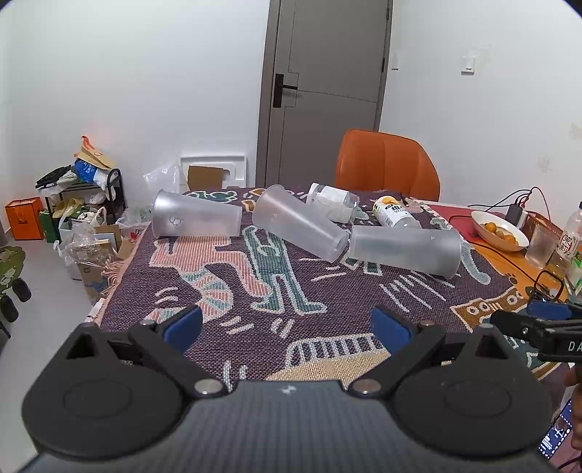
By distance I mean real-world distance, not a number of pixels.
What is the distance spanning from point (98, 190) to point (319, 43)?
169.3cm

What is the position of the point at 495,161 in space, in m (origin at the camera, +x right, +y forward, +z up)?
(0.820, 0.805, 0.326)

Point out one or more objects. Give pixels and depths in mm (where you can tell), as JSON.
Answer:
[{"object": "orange chair", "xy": [386, 164], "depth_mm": 850}, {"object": "glass", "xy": [542, 244]}]

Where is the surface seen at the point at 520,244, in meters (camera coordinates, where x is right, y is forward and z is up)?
(0.619, 0.529, -0.001)

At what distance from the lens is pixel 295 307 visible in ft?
1.08

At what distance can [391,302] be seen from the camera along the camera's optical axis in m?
0.35

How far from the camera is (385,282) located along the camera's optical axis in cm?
38.3

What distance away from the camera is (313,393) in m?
0.06

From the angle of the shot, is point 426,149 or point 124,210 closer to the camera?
point 426,149

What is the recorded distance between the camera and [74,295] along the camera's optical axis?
116.1cm

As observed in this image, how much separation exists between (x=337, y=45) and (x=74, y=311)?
2175 mm

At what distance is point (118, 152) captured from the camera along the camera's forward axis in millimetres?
1492

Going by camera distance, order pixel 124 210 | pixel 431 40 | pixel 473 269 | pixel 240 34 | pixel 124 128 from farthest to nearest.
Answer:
pixel 124 210 > pixel 124 128 > pixel 240 34 > pixel 431 40 > pixel 473 269

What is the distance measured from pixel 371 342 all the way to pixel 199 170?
5.250 ft

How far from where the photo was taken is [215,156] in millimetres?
1626

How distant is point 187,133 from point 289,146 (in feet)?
2.14

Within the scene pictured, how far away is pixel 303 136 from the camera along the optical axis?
162.9 cm

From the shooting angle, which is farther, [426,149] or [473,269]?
[426,149]
